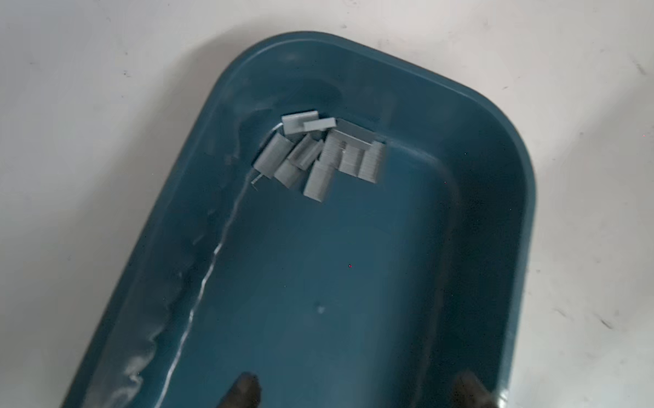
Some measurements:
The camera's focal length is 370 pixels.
The camera is separated from the point at x=226, y=357 by 21.3 centimeters.
The point at x=4, y=133 sits 23.5 centimeters from the camera.
The segment joining the point at x=42, y=34 and the point at x=4, y=133 has a length of 6.5 centimeters.
Of the point at x=481, y=302 and the point at x=279, y=210, the more remote from the camera is the point at x=279, y=210.
